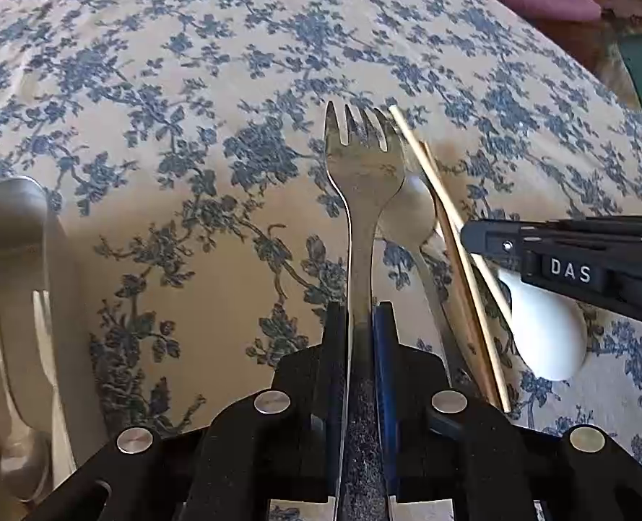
Compared with the spot at pixel x=438, y=34, is the spot at pixel x=622, y=79 closer to the camera?
Options: Yes | No
No
Estimate how far the spot at pixel x=184, y=247 lies from the spot at pixel x=438, y=34 in the physical scene.
Options: 59.5 cm | 37.0 cm
37.0 cm
Any idea how far the spot at pixel x=622, y=79 is from the spot at pixel x=502, y=45?
Options: 67.8 cm | 140.5 cm
140.5 cm
How far does the spot at pixel x=641, y=138 sit from the spot at pixel x=243, y=239?
Options: 8.9 cm | 41.8 cm | 19.3 cm
41.8 cm
Tell me the distance from the viewpoint to the spot at pixel x=532, y=3.
Options: 40.4 cm | 84.1 cm
84.1 cm
the camera and the spot at pixel x=184, y=247 more than 10 cm apart?
Options: No | Yes
Yes
If I'm looking through this camera, how far away is the spot at pixel x=243, y=239?
Options: 36.8 cm | 25.4 cm | 53.3 cm | 77.3 cm
25.4 cm
Find the distance between the spot at pixel x=641, y=138 and the camera.
Options: 17.9 cm | 37.1 cm
37.1 cm
